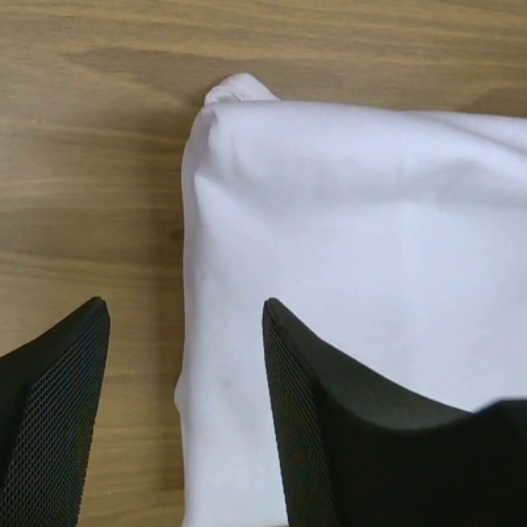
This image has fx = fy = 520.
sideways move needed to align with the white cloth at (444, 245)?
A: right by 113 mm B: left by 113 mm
A: right by 113 mm
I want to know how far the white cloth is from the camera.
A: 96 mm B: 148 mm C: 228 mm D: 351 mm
C: 228 mm
